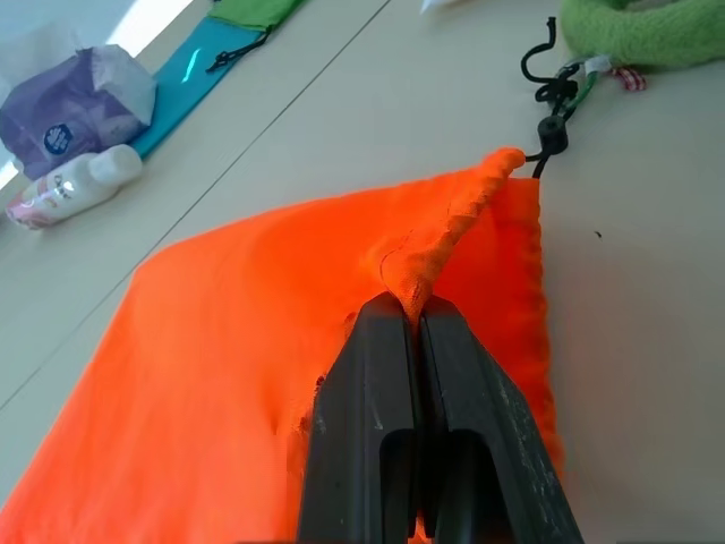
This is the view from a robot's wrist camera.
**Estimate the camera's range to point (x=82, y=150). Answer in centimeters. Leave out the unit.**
39.2

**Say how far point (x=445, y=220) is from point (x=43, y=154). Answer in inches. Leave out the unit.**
16.7

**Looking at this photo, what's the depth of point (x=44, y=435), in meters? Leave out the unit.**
0.239

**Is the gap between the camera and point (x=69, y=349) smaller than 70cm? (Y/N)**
Y

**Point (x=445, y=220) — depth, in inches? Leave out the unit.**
4.3

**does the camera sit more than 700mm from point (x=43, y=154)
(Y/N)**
N

